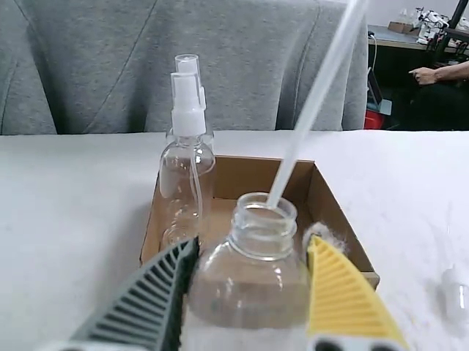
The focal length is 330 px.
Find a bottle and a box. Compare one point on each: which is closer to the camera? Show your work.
Bottle: pixel (248, 299), depth ~ 10.3 cm
Box: pixel (242, 175), depth ~ 36.2 cm
Comparison: 10.3 < 36.2
Answer: bottle
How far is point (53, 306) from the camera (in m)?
0.24
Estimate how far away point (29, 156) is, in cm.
40.8
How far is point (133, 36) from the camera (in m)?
0.42
